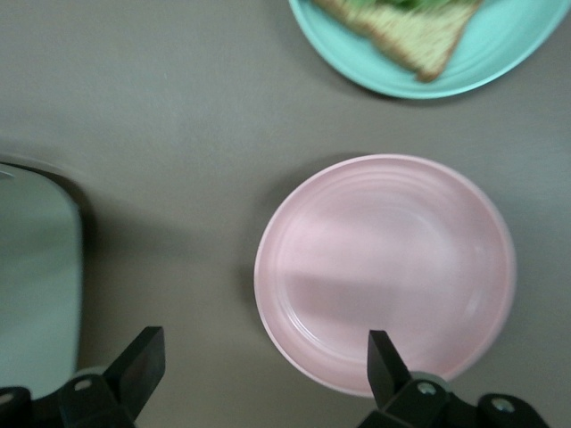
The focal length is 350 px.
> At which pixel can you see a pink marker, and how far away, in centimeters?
can't see any pink marker
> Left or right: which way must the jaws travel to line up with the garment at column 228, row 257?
no garment in view
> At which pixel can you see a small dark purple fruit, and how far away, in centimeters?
small dark purple fruit not found
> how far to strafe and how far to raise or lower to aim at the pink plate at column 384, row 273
9.1 centimetres to the right, 0.4 centimetres up
